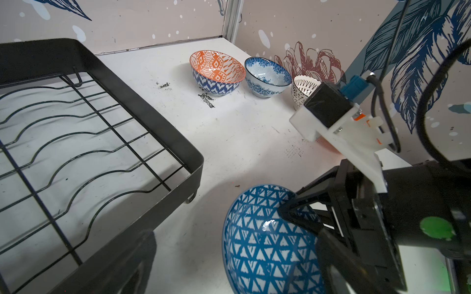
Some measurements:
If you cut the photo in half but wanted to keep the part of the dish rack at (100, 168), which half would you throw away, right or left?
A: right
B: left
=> A
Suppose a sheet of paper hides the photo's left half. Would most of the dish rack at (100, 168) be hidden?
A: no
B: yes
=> B
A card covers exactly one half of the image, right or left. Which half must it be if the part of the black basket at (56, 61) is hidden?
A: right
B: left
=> B
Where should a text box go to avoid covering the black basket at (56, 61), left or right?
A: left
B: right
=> B
